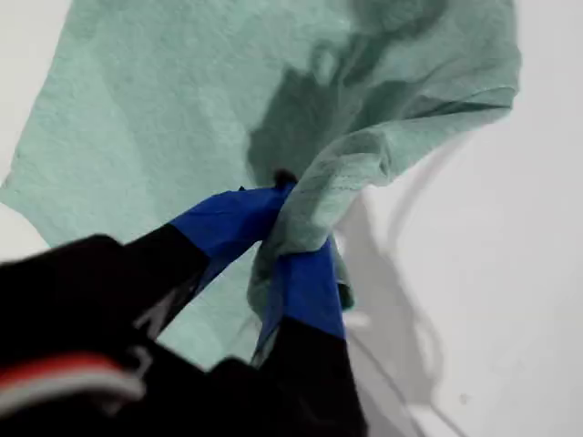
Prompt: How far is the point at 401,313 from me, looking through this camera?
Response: Its depth is about 27 centimetres.

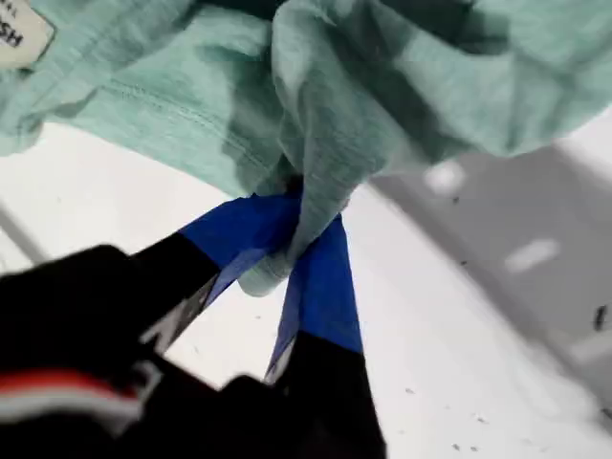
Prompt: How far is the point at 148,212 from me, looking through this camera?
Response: Its depth is about 27 centimetres.

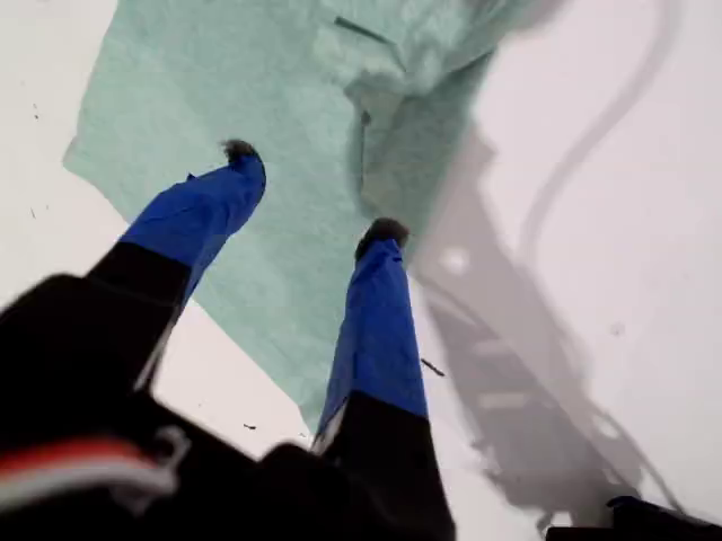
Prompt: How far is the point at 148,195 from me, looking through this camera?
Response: Its depth is about 37 centimetres.

